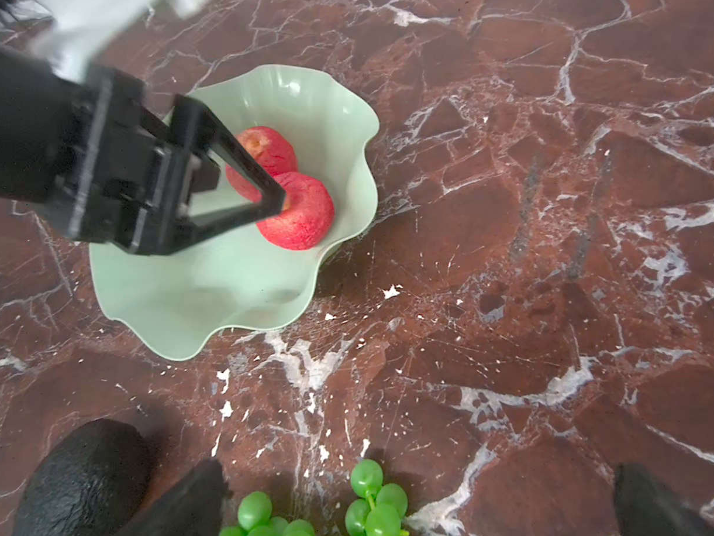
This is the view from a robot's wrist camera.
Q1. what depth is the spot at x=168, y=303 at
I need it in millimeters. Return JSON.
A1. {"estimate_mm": 313}

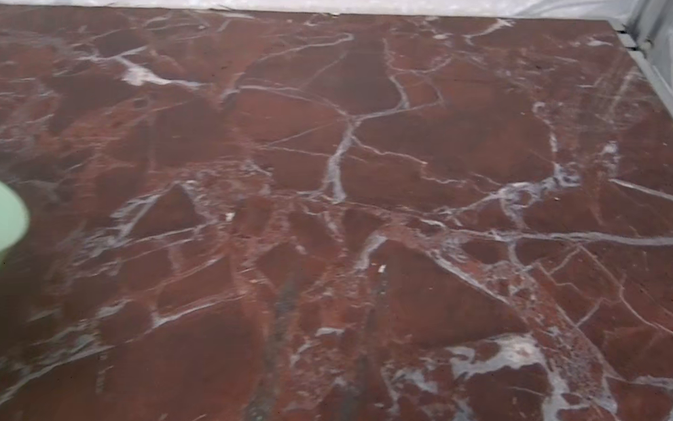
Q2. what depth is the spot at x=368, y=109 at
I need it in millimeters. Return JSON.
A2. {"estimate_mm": 366}

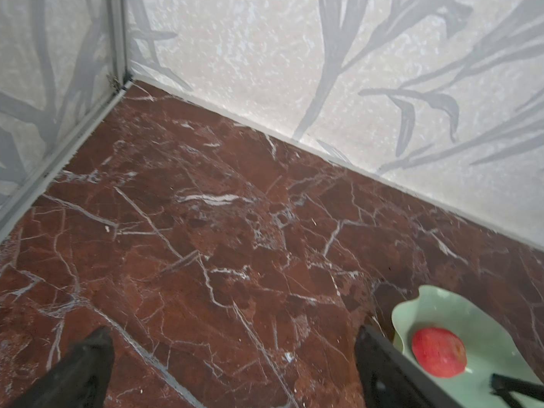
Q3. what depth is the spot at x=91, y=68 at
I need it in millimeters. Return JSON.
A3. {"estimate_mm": 410}

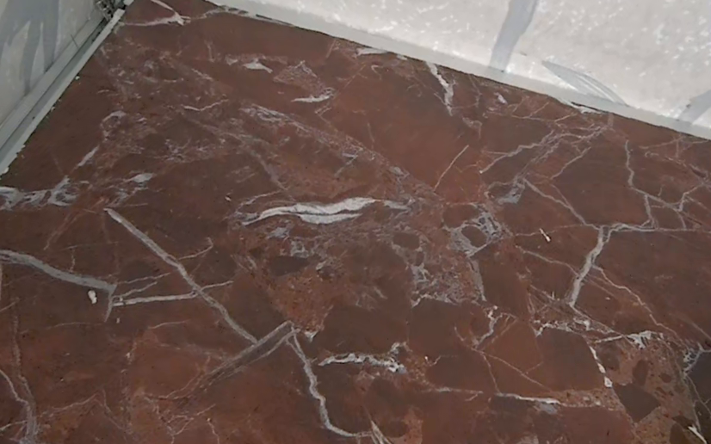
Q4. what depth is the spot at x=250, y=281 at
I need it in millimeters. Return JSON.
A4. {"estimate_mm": 404}

